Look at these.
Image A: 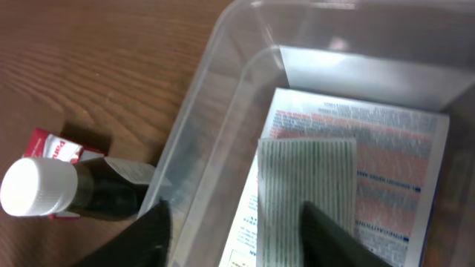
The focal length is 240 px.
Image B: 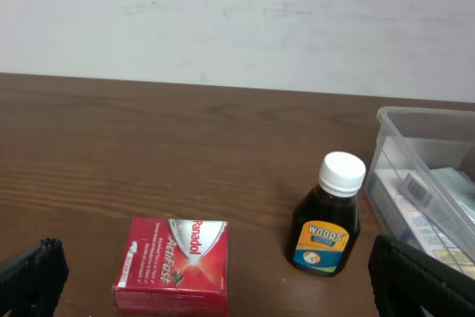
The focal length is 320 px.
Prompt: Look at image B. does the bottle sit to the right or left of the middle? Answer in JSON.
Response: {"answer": "right"}

